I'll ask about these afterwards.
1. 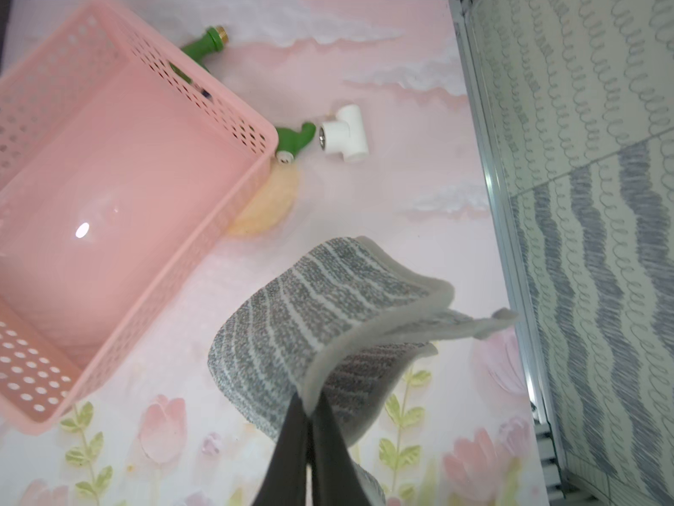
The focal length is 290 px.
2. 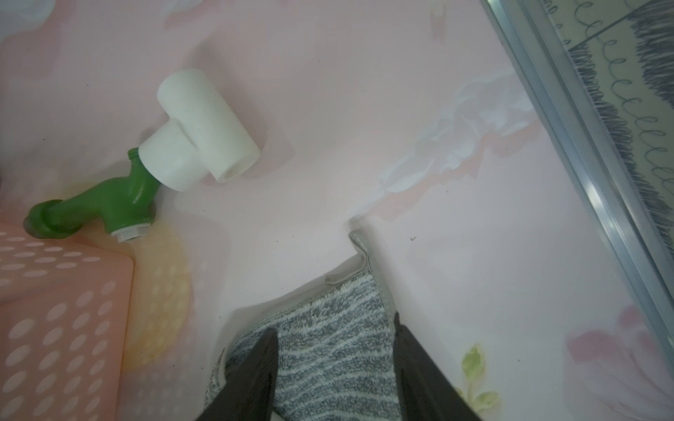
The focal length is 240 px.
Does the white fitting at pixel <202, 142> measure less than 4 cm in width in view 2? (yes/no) No
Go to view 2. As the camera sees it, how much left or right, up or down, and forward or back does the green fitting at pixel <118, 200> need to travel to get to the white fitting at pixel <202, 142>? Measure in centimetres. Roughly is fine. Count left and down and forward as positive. -7, -3, -2
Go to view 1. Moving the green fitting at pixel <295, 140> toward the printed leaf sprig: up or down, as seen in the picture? down
